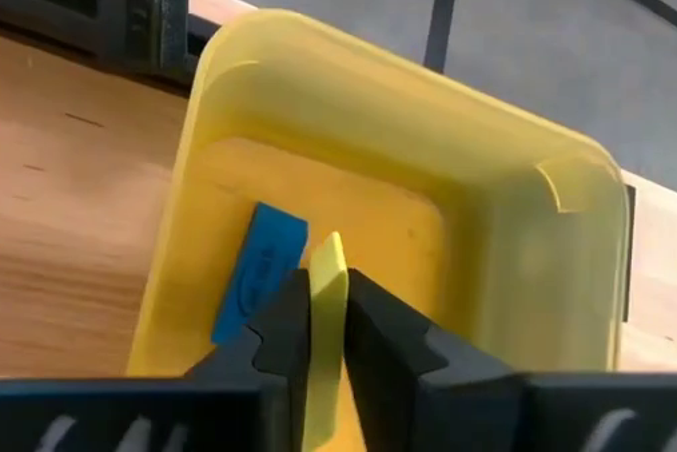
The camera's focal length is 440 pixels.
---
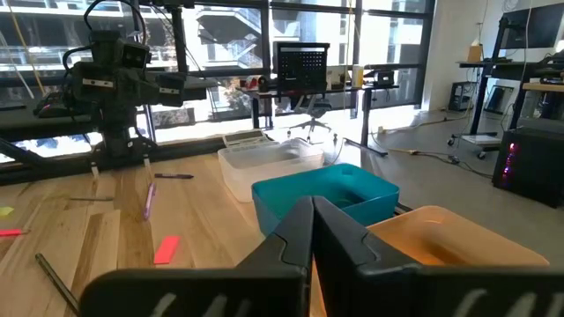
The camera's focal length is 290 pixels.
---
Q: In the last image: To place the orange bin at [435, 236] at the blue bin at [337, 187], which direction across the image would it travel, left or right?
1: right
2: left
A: 2
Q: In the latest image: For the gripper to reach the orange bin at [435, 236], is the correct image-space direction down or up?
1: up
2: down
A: 2
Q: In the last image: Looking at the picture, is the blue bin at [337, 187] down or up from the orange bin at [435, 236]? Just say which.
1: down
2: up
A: 2
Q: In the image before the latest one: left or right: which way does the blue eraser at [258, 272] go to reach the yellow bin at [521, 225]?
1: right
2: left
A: 1
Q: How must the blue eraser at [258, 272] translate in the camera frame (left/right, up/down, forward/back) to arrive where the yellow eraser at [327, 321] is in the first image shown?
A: 1.9cm to the right, then 0.4cm down, then 5.4cm back
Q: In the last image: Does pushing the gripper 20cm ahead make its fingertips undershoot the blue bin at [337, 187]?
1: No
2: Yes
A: 2
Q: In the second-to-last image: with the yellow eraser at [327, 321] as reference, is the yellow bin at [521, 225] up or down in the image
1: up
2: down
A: 1
